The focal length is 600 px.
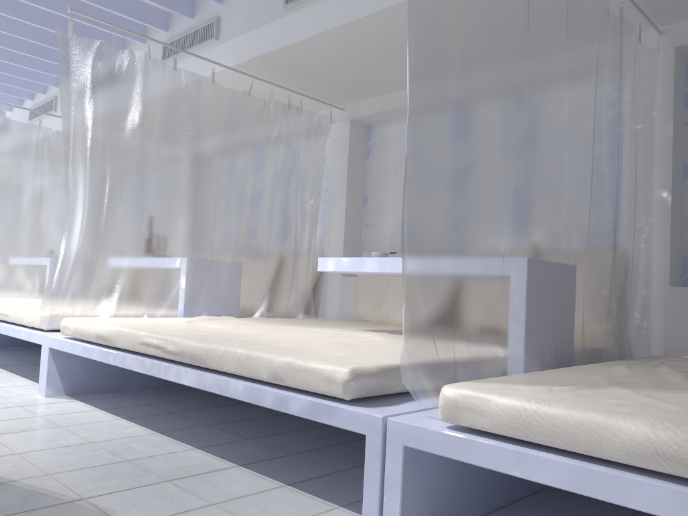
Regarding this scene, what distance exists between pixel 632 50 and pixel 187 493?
2558 millimetres

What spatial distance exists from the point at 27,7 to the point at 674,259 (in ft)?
15.1

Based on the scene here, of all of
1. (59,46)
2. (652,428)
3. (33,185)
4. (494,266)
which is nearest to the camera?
(652,428)

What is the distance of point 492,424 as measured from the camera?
1.26m

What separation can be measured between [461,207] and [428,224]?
145 mm

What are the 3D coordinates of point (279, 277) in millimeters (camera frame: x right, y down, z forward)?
(-437, 130, 4056)

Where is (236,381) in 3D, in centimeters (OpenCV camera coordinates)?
(-34, 39, 187)

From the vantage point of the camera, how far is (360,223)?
14.9 ft

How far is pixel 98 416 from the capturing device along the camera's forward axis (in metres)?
2.59

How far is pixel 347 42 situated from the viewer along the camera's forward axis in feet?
11.1

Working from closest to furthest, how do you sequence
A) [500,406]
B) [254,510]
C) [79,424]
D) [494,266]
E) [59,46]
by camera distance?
[500,406]
[254,510]
[494,266]
[79,424]
[59,46]

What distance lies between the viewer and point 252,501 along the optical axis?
5.45 feet

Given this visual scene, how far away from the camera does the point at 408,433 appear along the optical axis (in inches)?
54.8

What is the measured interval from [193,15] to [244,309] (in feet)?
6.95

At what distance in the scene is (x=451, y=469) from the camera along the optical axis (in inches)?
60.8

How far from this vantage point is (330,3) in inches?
127

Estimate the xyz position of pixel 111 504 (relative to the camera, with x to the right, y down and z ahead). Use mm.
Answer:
(-617, 656, 1584)

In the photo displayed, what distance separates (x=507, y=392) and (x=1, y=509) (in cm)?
129

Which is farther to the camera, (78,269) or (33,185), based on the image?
(33,185)

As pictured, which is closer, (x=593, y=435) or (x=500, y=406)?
(x=593, y=435)

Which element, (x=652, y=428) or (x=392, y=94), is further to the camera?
(x=392, y=94)

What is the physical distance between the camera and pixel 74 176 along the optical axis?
312cm

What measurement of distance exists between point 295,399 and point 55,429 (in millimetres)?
1217
